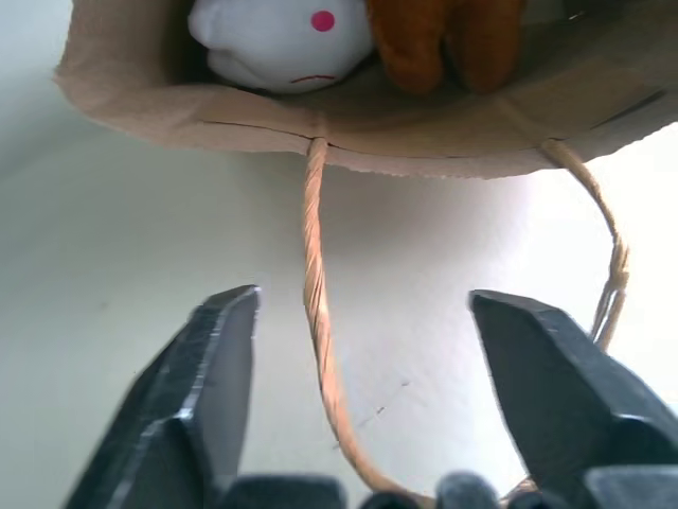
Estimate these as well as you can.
How far are the orange-brown toy seen at (411, 45) and the spot at pixel (275, 264) from each other? Roughly is fine. about 10cm
Could you estimate how far the orange-brown toy seen at (411, 45) is from the camera? Roughly is fine. about 15cm
distance from camera to the spot at pixel (387, 323)? Roughly is fine. about 15cm
Give me the range from the camera to the spot at pixel (664, 346). Roughly is fine. about 13cm
Length of the straight line joining the spot at pixel (632, 398) and the spot at pixel (387, 323)? Roughly is fine. about 10cm
Say how far the spot at pixel (467, 60) is from the spot at pixel (664, 346). Roughly is fine. about 12cm
